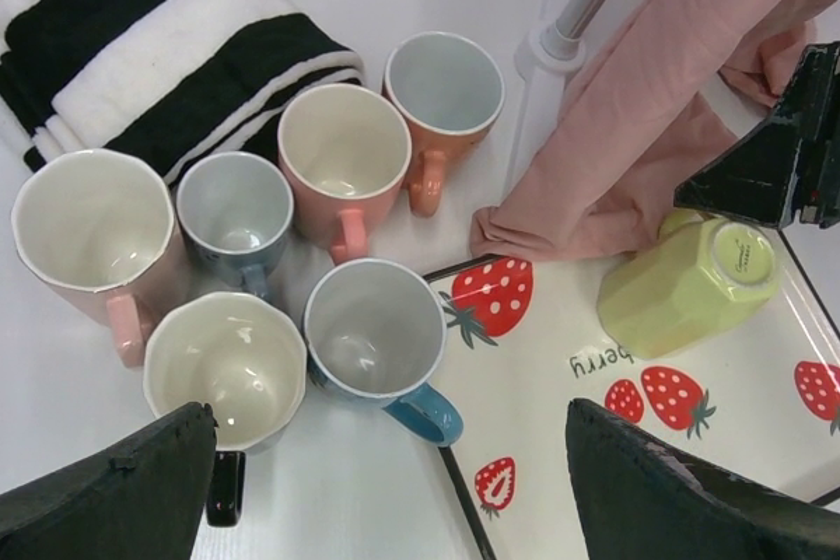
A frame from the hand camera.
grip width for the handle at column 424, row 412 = 3.9 centimetres
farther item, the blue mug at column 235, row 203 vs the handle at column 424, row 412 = the blue mug
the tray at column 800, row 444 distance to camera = 47.3 centimetres
